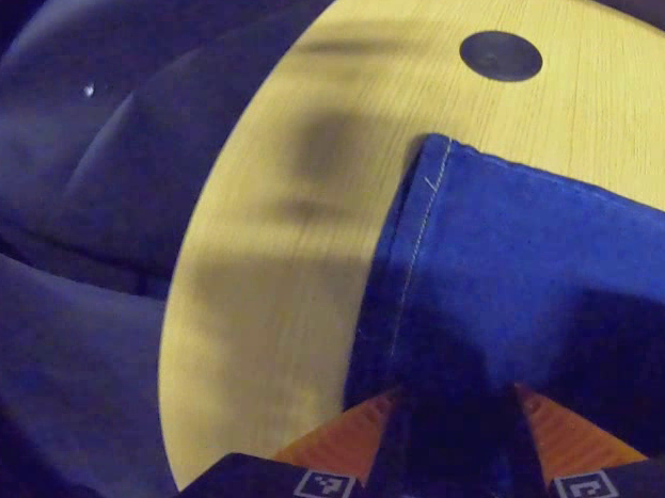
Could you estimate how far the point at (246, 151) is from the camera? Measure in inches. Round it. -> Roughly 8 inches from the viewpoint.
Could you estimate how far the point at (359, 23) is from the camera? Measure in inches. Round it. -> Roughly 8 inches from the viewpoint.
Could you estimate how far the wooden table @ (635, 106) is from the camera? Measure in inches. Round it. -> Roughly 5 inches from the viewpoint.
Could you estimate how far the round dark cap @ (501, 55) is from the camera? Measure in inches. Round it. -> Roughly 7 inches from the viewpoint.
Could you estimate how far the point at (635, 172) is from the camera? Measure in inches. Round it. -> Roughly 5 inches from the viewpoint.
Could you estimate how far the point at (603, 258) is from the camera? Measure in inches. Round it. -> Roughly 5 inches from the viewpoint.
